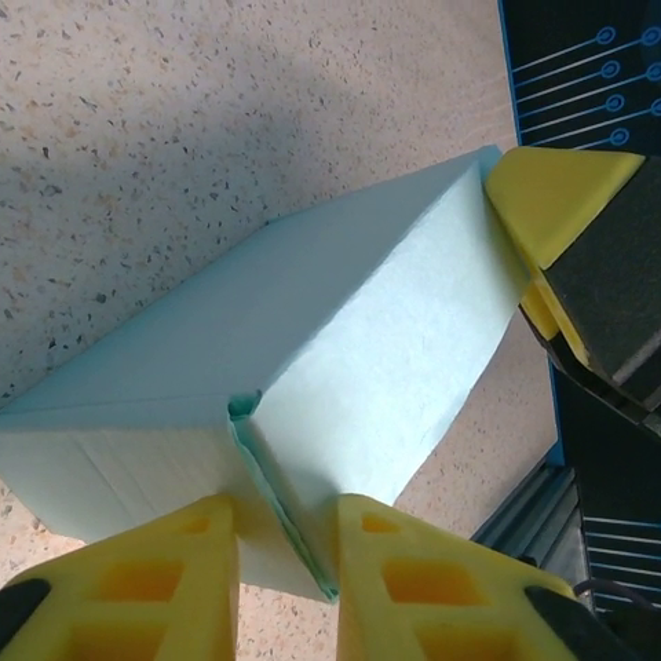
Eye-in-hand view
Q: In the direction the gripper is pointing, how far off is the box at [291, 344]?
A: 0.6 in
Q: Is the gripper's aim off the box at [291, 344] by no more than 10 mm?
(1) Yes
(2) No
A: (2)
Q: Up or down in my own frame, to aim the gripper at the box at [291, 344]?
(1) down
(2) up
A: (2)
